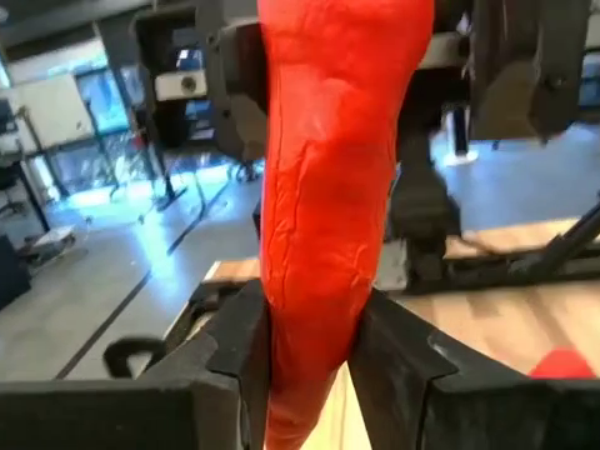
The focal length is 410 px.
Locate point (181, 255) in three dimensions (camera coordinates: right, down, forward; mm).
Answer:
(-920, 237, 3084)

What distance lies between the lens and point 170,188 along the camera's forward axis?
4.668 m

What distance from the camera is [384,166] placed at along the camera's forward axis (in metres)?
0.081

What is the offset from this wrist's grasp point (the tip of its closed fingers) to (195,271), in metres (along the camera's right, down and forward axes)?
(-0.732, 0.306, 2.664)

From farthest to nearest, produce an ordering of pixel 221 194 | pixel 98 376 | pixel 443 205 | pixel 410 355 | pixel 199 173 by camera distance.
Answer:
pixel 199 173, pixel 221 194, pixel 98 376, pixel 443 205, pixel 410 355

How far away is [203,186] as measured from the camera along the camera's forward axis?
4.582 metres

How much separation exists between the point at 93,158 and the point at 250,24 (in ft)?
17.791

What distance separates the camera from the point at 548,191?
290.4 centimetres

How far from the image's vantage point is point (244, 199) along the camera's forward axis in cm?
413.6

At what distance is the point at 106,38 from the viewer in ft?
14.745

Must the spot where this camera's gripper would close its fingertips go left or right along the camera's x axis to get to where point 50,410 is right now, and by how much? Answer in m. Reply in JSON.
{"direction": "left", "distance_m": 0.024}

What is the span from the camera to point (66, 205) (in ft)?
16.357

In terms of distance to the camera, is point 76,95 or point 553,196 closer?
point 553,196

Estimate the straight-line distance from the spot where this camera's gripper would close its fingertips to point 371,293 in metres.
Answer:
0.021

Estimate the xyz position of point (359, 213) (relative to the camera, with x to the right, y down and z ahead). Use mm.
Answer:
(11, -2, 81)

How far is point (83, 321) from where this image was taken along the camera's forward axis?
2432 millimetres

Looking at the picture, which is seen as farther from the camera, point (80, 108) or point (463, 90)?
point (80, 108)

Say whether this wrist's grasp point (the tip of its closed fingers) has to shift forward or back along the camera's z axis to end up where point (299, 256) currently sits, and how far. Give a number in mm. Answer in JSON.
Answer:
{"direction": "back", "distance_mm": 27}

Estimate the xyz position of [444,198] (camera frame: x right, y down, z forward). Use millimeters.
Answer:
(180, -34, 525)

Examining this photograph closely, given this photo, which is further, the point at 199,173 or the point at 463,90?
the point at 199,173

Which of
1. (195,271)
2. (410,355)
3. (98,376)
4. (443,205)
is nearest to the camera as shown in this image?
(410,355)

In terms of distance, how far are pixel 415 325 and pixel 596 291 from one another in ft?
1.844

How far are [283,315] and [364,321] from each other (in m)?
0.017

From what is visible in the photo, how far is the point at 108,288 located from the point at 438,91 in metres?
3.060

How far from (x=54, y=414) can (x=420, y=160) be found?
52.8 cm

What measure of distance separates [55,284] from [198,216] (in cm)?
137.2

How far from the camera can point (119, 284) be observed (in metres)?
2.842
